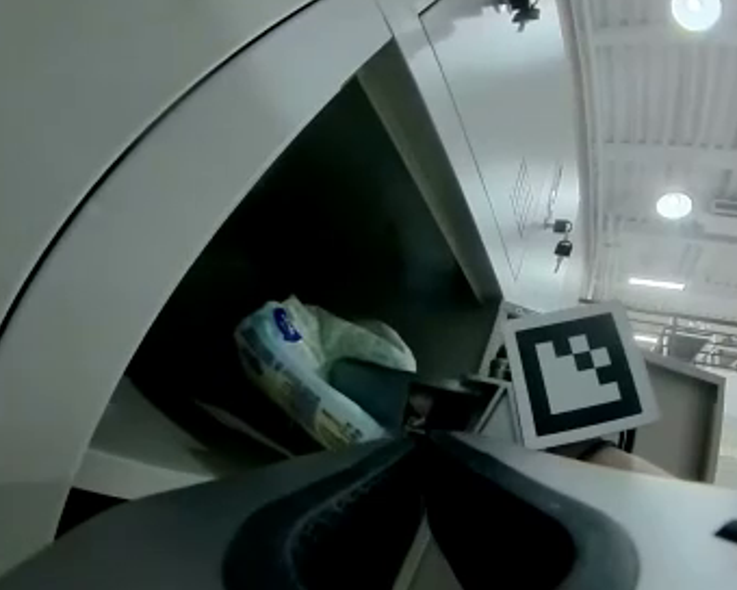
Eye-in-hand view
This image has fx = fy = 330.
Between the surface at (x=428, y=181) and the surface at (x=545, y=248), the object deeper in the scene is the surface at (x=545, y=248).
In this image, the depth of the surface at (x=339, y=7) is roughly 102mm.
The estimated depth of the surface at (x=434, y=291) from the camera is 330mm.
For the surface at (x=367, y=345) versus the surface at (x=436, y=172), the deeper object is the surface at (x=367, y=345).
